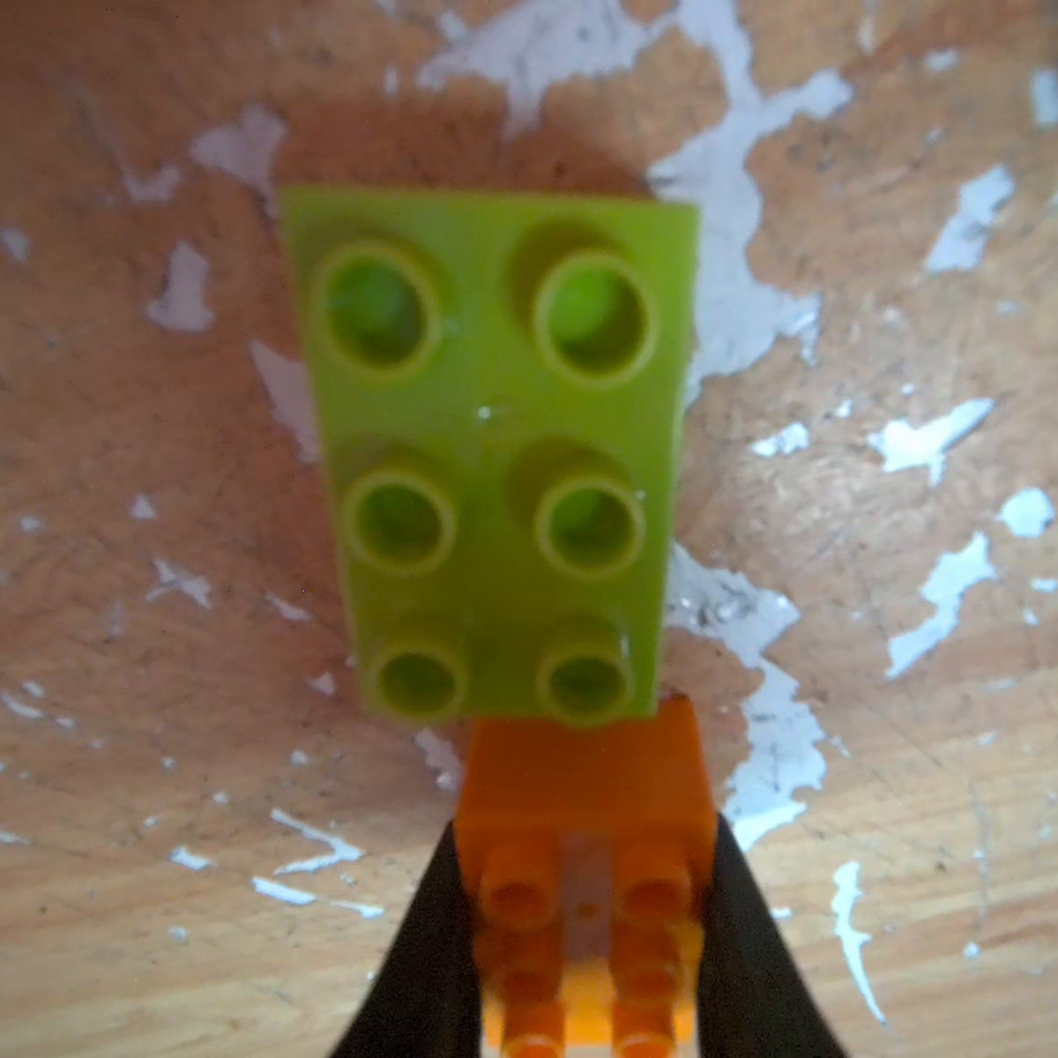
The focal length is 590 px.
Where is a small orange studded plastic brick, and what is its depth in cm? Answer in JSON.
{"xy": [586, 821], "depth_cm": 7.0}
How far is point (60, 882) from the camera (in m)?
0.101
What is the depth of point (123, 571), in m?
0.077
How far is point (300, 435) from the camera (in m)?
0.070
